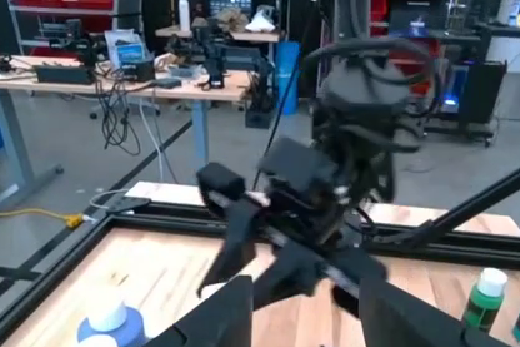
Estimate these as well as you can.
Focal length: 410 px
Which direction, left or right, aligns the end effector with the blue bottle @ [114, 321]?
Hmm, left.
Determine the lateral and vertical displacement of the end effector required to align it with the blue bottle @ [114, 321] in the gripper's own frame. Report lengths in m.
It's 0.127 m left and 0.112 m down in the gripper's frame.
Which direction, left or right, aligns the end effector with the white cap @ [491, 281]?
Hmm, right.
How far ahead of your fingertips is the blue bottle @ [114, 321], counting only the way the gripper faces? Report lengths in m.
Around 0.159 m forward.
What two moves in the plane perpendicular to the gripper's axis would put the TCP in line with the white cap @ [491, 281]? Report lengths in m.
To center the white cap @ [491, 281] on the tool axis, the gripper moves 0.234 m right and 0.156 m down.
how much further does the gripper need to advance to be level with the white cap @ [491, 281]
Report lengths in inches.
That'd be 12.1 in.
